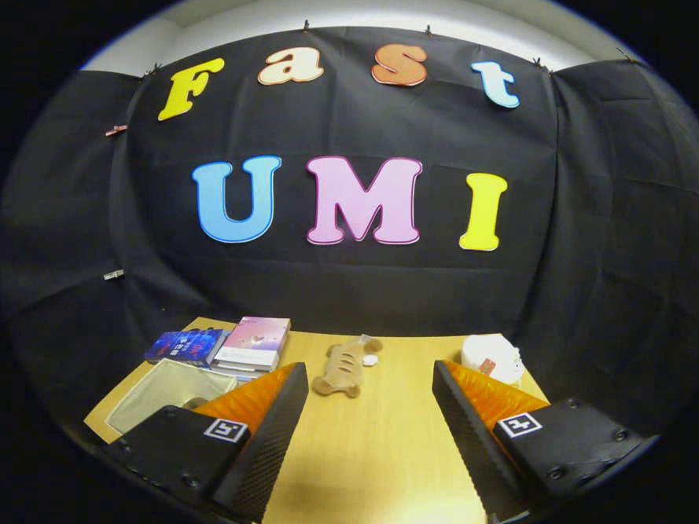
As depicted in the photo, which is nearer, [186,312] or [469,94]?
[469,94]

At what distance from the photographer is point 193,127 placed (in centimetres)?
71.1

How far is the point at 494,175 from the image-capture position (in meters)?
0.742

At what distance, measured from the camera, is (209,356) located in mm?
585

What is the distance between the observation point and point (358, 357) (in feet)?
2.020

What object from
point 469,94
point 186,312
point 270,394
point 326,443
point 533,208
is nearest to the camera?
point 270,394

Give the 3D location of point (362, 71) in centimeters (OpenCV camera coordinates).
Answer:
(2.2, -74.4, 64.5)

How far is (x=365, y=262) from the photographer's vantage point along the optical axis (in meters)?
0.842

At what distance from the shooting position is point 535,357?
2.746 ft

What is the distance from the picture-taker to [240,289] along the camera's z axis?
35.26 inches

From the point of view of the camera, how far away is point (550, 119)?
2.093ft

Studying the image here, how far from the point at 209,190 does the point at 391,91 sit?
0.727 meters

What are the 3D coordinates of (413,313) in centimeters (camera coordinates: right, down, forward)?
(22.9, 21.1, 88.8)

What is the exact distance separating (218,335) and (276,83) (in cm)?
96.6

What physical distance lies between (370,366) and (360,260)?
38.4 centimetres

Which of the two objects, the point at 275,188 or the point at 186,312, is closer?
the point at 275,188

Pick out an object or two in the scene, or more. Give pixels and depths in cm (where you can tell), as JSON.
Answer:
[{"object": "wooden table", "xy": [373, 451], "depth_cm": 36.2}, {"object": "small plush toy", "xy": [347, 367], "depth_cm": 57.0}, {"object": "flat dark-blue book", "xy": [188, 346], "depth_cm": 63.6}, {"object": "storage box", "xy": [164, 388]}]

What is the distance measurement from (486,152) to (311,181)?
60.2 centimetres
